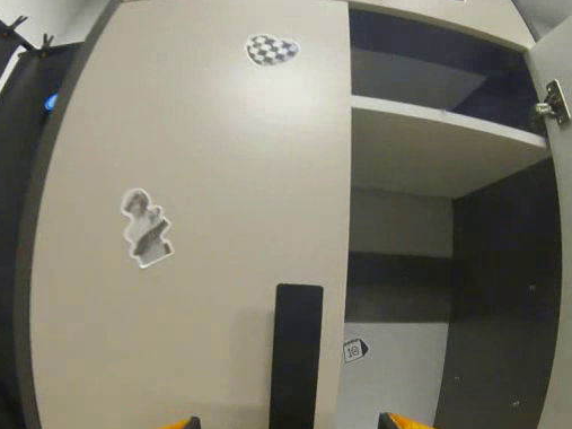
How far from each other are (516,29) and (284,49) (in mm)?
308

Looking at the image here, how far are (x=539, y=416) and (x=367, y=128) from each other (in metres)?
0.385

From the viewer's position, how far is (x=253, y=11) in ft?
0.995

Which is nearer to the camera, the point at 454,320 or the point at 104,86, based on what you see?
the point at 104,86

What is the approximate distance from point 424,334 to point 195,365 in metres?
0.415

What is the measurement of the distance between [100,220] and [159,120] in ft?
0.322

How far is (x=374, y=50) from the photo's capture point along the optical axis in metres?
0.404

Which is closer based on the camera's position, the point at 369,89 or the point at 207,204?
the point at 207,204

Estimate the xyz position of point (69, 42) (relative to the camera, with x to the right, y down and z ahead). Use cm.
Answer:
(-63.2, -60.7, 81.2)

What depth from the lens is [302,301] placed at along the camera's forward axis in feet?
0.686

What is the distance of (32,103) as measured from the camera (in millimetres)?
731

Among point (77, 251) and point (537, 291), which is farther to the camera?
point (537, 291)

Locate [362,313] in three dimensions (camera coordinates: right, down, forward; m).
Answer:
(0.116, 0.167, 0.516)

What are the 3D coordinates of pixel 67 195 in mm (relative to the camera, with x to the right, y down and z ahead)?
(-170, -23, 246)

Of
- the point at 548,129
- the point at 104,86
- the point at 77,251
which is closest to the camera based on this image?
the point at 77,251

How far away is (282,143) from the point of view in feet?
0.872

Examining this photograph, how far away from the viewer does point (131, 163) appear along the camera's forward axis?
25.5cm

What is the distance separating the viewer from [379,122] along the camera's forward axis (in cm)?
32.2

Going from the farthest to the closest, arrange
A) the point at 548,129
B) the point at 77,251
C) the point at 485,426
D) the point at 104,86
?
the point at 485,426, the point at 548,129, the point at 104,86, the point at 77,251

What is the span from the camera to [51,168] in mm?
249

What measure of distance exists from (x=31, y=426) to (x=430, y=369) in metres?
0.555

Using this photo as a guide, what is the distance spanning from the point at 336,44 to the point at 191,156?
0.175 m

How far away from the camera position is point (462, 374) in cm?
43.8
